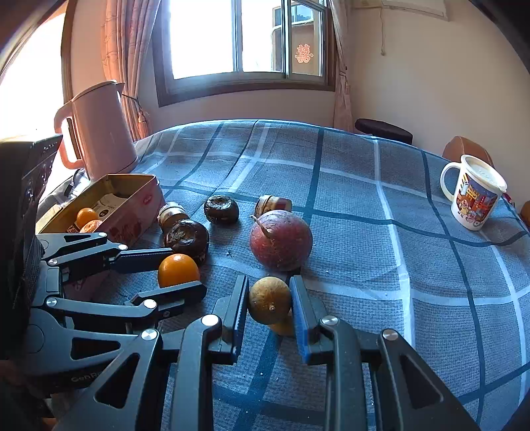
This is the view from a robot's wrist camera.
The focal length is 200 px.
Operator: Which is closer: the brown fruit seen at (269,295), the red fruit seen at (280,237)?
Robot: the brown fruit
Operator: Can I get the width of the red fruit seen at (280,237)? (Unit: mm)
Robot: approximately 48 mm
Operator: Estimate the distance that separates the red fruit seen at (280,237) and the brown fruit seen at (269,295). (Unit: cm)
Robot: approximately 5 cm
